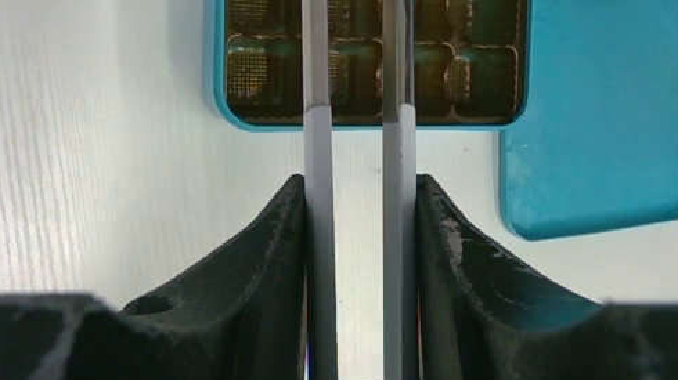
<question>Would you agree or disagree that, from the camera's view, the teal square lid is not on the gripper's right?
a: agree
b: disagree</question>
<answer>b</answer>
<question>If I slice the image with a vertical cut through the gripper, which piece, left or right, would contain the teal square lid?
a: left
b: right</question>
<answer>b</answer>
